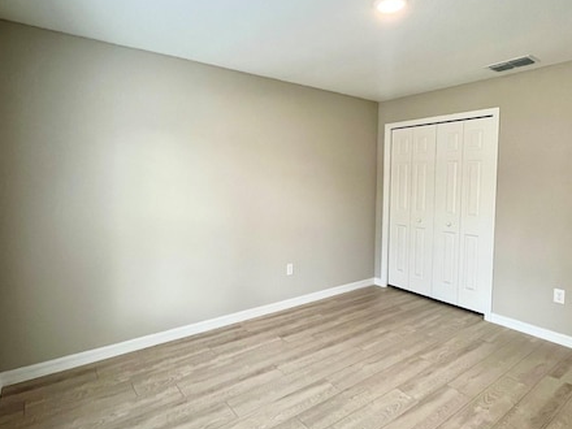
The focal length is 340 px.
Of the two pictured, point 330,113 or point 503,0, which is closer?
point 503,0

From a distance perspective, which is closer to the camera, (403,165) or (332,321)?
(332,321)

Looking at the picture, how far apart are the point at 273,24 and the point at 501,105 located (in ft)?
7.78

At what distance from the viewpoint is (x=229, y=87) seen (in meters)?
3.06

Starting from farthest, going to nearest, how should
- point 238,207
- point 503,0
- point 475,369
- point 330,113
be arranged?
point 330,113 > point 238,207 > point 475,369 > point 503,0

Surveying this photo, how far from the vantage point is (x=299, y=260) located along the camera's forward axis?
12.3 ft

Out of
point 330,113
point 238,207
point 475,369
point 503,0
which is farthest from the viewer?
point 330,113

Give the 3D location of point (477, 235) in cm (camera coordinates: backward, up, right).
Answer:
(-350, -20, 193)

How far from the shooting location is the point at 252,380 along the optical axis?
7.93ft

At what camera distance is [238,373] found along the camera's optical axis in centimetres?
249

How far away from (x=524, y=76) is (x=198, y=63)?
2.90 m

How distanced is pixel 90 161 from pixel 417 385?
9.07 ft

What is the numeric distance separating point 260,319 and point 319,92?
247cm

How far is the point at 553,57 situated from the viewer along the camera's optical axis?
107 inches

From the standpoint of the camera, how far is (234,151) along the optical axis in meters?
3.15

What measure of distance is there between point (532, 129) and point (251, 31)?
2.58 meters

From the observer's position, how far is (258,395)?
2253 mm

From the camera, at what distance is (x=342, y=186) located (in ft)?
13.3

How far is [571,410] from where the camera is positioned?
2.17m

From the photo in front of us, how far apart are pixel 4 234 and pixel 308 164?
8.70ft

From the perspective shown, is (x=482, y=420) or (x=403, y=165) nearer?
(x=482, y=420)

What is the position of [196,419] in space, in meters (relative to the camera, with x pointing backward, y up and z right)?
(-2.03, -1.17, -0.51)

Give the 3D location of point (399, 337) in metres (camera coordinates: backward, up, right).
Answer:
(-3.07, -1.06, 0.99)
